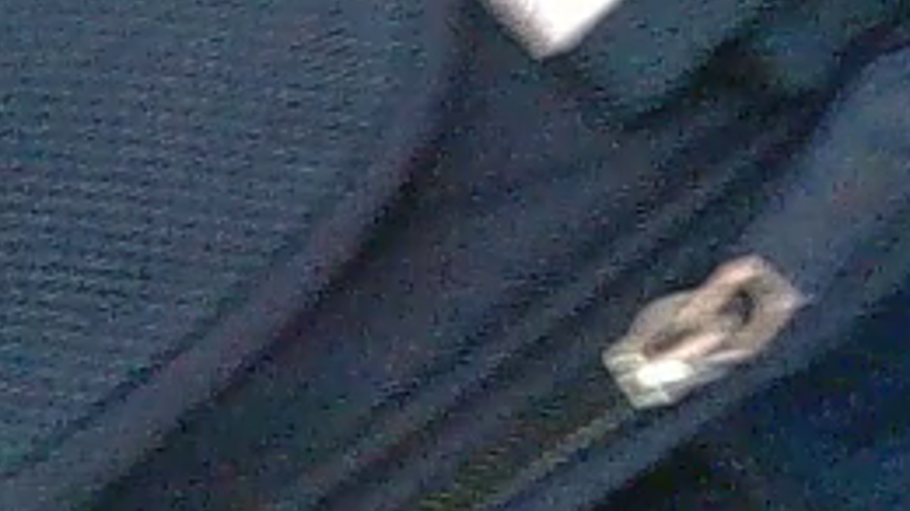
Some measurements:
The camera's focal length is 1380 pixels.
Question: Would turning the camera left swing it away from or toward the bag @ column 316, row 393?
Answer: toward

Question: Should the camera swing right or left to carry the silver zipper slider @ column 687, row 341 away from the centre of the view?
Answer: left

